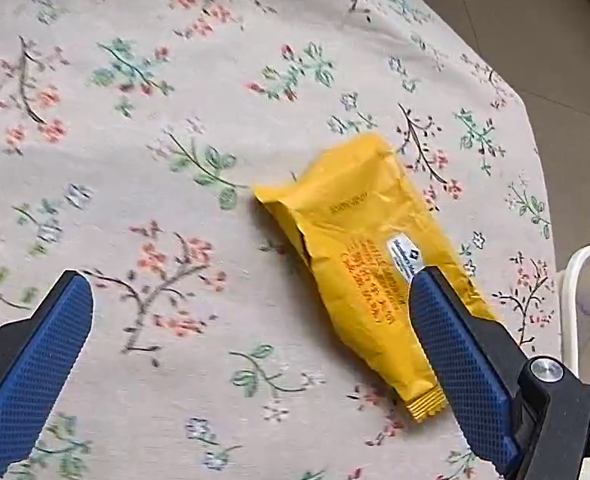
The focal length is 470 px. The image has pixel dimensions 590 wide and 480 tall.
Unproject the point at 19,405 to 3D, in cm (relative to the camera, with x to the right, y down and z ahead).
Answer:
(-4.9, 3.3, 7.2)

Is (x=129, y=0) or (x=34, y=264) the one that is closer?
(x=34, y=264)

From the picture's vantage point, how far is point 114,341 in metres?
0.166

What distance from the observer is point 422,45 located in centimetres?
26.3

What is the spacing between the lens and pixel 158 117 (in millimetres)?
194

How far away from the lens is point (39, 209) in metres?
0.166

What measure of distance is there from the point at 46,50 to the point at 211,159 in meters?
0.096

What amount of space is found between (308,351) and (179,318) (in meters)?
0.055

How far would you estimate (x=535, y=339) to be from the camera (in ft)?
0.796

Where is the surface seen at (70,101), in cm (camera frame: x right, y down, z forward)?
(-9.8, -5.8, 18.0)

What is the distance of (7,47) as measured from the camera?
173 mm

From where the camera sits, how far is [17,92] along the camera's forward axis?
171mm

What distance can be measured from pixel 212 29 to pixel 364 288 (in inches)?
5.81

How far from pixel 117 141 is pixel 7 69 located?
0.065 metres

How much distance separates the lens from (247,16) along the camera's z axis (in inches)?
8.93

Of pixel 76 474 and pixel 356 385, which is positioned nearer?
pixel 76 474

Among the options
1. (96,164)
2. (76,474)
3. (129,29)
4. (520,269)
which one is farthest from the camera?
(520,269)

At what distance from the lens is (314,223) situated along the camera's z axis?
0.193 m

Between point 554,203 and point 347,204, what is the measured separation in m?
0.639

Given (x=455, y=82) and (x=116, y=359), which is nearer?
(x=116, y=359)

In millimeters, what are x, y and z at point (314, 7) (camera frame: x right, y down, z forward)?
(13, -130, 240)

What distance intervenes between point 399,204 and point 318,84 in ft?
0.248

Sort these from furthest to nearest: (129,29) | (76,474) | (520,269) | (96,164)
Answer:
(520,269) → (129,29) → (96,164) → (76,474)
